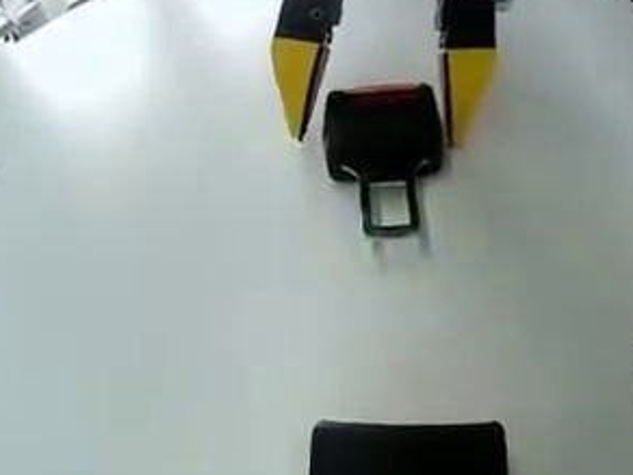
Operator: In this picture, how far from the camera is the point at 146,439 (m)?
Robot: approximately 0.14 m
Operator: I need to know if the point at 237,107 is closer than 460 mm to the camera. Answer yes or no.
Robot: yes
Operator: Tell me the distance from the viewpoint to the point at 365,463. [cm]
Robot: approximately 10 cm
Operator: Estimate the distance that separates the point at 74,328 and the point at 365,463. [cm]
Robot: approximately 14 cm
